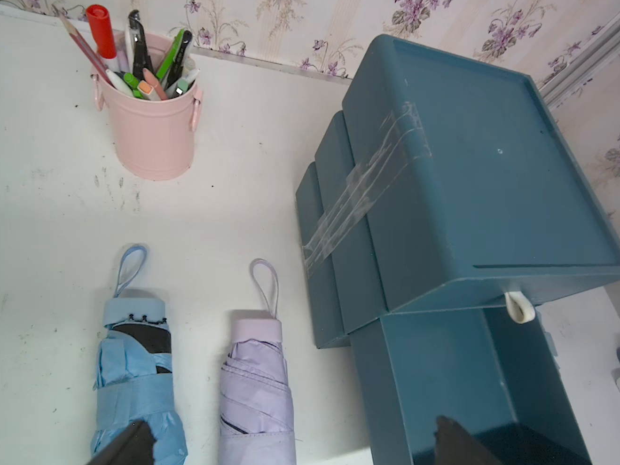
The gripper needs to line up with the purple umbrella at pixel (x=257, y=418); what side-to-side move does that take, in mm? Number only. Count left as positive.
+39
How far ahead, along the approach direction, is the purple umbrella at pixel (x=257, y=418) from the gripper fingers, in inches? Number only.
5.5
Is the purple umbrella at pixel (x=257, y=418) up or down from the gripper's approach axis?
down
